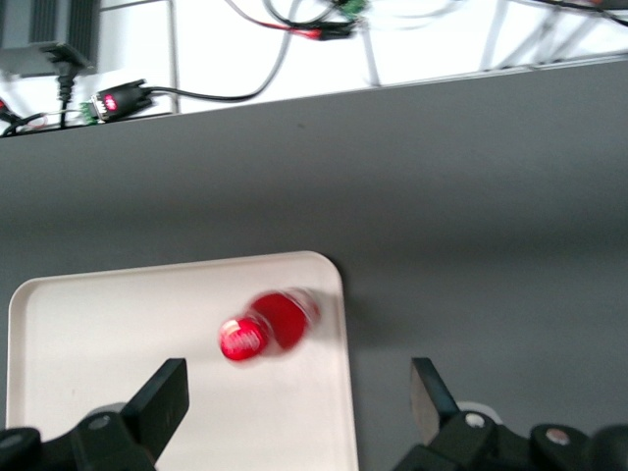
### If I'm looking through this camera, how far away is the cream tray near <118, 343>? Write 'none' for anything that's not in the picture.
Approximately 42.5 centimeters

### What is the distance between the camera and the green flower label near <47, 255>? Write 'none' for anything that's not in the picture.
none

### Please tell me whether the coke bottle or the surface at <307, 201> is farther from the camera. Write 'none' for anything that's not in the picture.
The surface at <307, 201>

